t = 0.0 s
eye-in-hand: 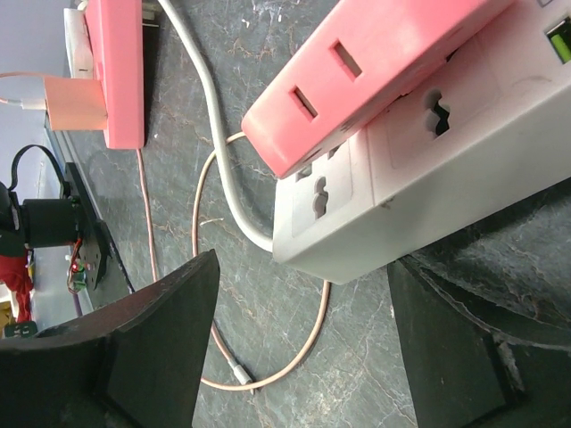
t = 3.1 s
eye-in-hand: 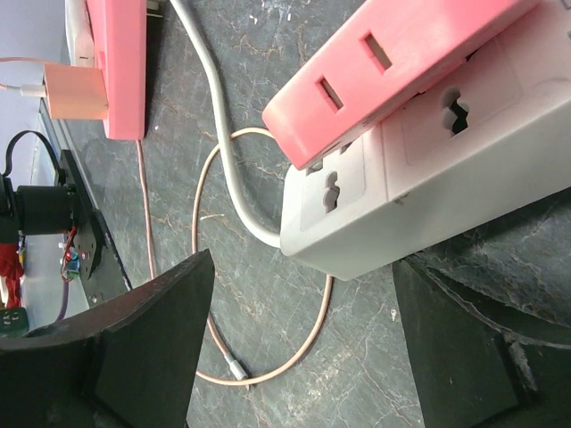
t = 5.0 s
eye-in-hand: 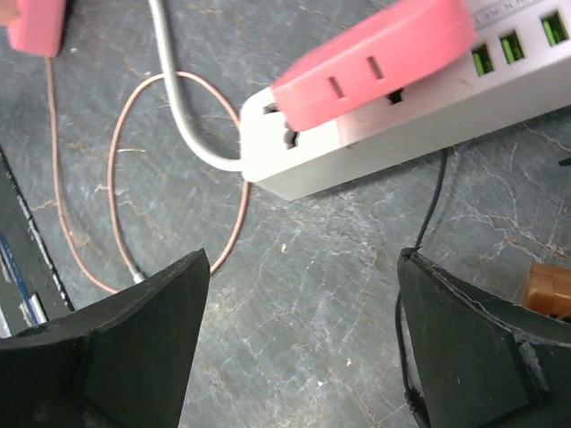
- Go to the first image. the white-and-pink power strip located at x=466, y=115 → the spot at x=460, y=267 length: 6.8 cm
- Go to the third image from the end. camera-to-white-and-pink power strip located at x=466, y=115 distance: 9.1 cm
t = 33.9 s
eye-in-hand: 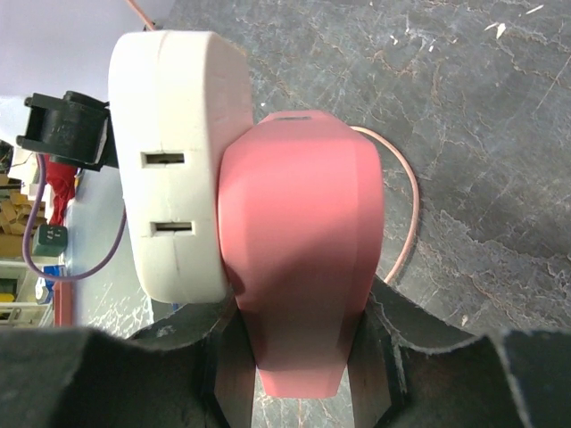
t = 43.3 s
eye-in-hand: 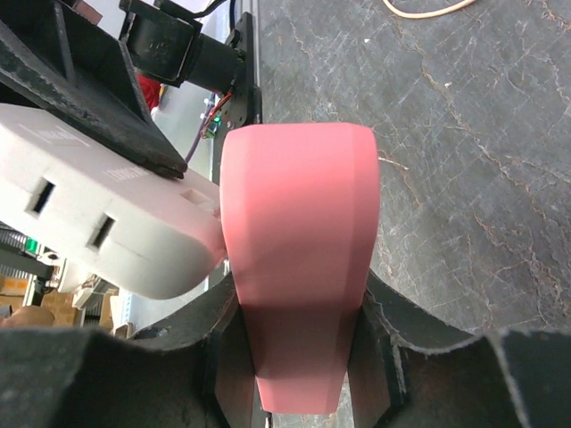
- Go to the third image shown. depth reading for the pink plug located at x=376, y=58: 10.5 cm
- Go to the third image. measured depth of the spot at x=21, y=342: 6.4 cm
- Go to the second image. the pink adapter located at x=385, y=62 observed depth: 8.4 cm
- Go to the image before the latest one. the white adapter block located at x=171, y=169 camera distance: 6.9 cm
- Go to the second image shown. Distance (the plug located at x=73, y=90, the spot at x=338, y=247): 29.1 cm
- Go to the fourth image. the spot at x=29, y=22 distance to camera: 66.8 cm
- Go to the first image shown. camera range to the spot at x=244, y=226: 22.8 cm
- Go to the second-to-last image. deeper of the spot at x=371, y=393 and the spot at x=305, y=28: the spot at x=305, y=28
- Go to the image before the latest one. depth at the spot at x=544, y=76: 18.3 cm
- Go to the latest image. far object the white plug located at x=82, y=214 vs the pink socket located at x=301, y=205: the white plug
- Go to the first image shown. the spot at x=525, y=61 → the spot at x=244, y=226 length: 17.0 cm
